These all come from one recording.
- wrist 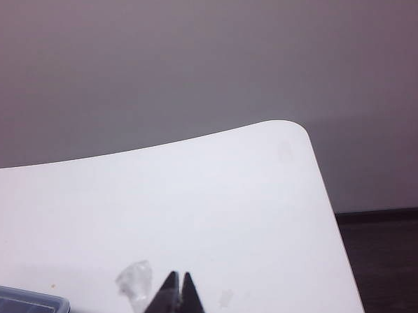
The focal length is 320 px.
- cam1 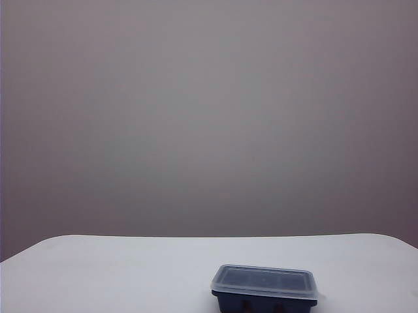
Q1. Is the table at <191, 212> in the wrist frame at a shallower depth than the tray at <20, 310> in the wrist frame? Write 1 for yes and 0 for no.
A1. 0

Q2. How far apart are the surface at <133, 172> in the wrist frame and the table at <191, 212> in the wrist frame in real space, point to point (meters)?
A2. 0.127 m

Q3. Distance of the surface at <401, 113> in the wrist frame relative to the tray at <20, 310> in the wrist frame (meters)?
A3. 0.824 m

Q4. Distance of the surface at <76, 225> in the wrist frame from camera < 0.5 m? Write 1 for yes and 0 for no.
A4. 1

